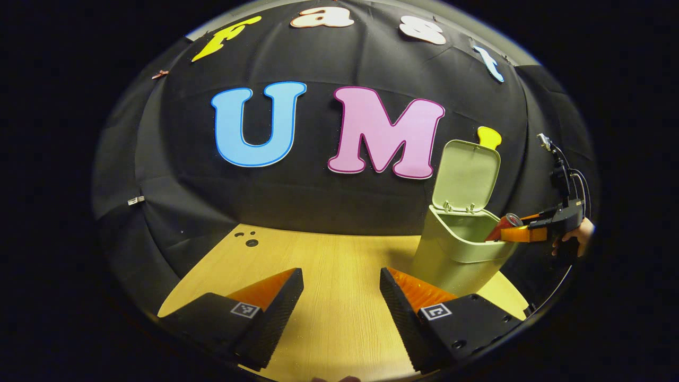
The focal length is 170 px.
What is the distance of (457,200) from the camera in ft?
1.219

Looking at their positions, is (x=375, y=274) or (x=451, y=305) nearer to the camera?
(x=451, y=305)

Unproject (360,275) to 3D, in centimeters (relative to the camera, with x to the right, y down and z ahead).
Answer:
(6.4, 28.3, 47.8)

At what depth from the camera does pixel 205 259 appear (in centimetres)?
42.6

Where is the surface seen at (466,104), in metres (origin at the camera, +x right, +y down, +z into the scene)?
(0.458, -0.380, 0.399)

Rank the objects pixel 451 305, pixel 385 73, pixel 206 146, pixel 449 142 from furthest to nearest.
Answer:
pixel 206 146, pixel 385 73, pixel 449 142, pixel 451 305

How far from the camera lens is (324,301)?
1.219 ft

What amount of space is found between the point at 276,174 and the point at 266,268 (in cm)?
35.0

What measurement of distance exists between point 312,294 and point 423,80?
2.668 ft

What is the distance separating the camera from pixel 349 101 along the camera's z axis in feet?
1.333

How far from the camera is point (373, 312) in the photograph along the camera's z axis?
0.334 meters

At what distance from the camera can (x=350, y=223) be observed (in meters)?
0.633

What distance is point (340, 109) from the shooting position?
0.420 metres

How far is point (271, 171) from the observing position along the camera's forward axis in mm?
510

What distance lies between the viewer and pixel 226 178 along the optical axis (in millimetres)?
510

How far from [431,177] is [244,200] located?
69.0cm

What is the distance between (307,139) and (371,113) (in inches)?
8.00

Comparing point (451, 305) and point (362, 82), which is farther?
point (362, 82)

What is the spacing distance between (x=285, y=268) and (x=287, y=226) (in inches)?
8.28

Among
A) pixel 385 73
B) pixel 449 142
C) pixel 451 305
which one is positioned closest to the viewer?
pixel 451 305

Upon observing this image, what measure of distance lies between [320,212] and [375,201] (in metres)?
0.201

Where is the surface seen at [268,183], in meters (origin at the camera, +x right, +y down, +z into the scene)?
(-0.243, -0.050, 0.535)
